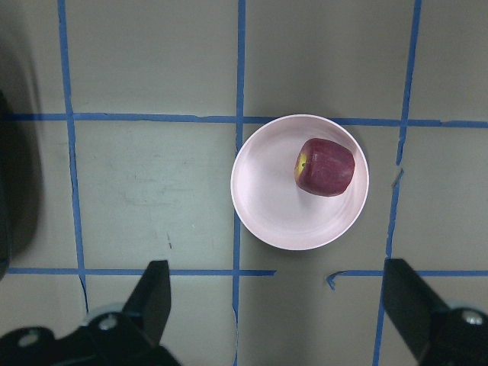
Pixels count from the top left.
Suppose the wide pink plate at <292, 219> exactly fills one box and the apple exactly fills another. Which box holds the apple, the bigger box or the smaller box? -> The smaller box.
In the picture, is moving to the apple from the centre a move towards or away from the left edge? -> Away from.
Is the apple neither left of the centre nor in the exact middle of the photo? -> Yes.
Which would need the larger protective sleeve, the wide pink plate at <292, 219> or the apple? -> The wide pink plate.
